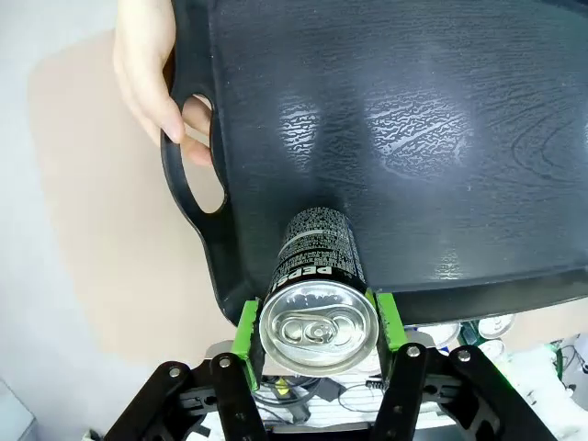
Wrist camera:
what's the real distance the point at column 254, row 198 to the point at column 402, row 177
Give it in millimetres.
About 119mm.
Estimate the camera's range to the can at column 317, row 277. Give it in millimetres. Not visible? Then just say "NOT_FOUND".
About 130mm.
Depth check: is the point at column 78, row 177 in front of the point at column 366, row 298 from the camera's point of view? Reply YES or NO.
NO.
